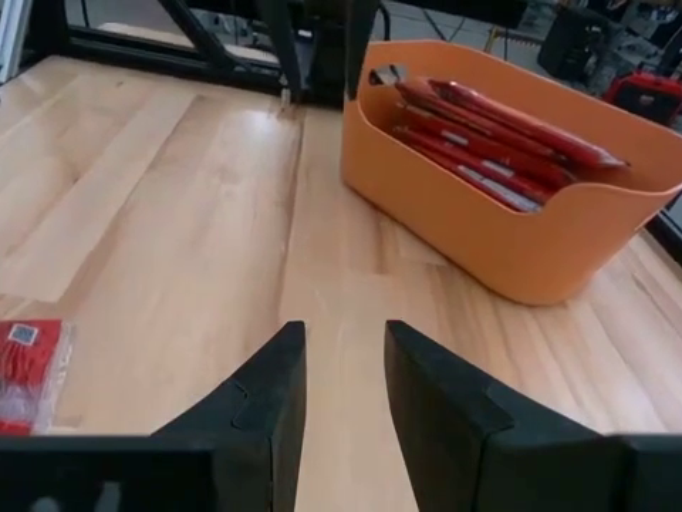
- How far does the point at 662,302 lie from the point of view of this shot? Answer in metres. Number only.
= 0.419
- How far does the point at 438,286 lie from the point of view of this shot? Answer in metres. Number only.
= 0.371
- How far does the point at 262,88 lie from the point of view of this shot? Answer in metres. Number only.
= 0.604
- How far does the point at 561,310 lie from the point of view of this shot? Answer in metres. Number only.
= 0.380
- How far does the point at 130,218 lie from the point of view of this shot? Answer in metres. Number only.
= 0.352
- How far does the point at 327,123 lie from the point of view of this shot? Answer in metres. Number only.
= 0.576
